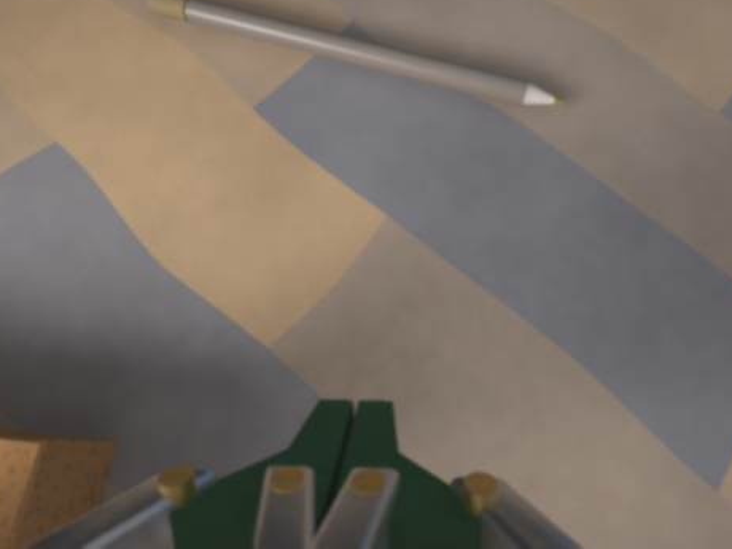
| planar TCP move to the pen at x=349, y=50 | 1.4 centimetres left; 7.4 centimetres up. |
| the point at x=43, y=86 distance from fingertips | 16.4 centimetres. |
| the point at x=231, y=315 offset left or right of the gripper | 4.3 centimetres left. |
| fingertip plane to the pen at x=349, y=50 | 10.0 centimetres. |
